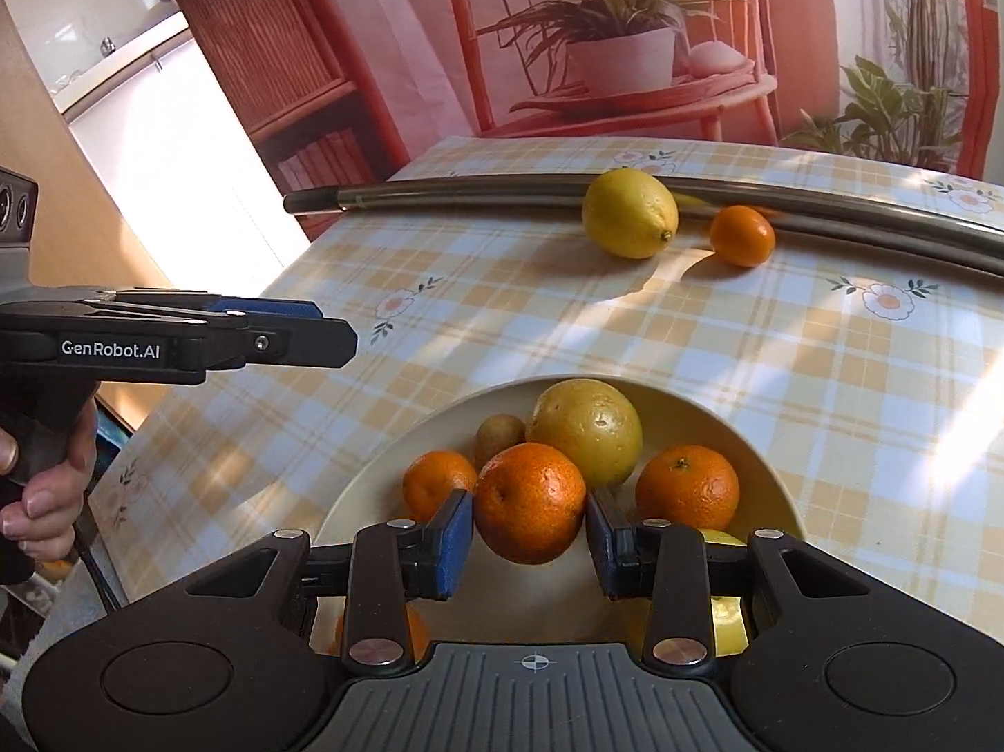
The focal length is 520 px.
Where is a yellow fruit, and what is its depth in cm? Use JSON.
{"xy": [631, 213], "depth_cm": 28.0}
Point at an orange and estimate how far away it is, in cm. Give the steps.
Location: (527, 503)
Edges: (522, 563), (535, 443)
Span in pixels = √((535 − 522)² + (563 − 443)²) = 121 px
Real span ≈ 3.2 cm
Depth = focal length × real span / span in pixels = 520 × 3.2 / 121 = 13.8 cm
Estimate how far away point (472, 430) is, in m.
0.23
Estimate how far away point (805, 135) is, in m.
0.64
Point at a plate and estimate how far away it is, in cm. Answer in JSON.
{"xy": [501, 603], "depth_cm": 19.0}
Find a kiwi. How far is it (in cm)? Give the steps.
Location: (501, 431)
Edges: (474, 449), (521, 419)
Span in pixels = √((521 − 474)² + (449 − 419)²) = 56 px
Real span ≈ 2.4 cm
Depth = focal length × real span / span in pixels = 520 × 2.4 / 56 = 22.3 cm
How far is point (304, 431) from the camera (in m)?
0.30
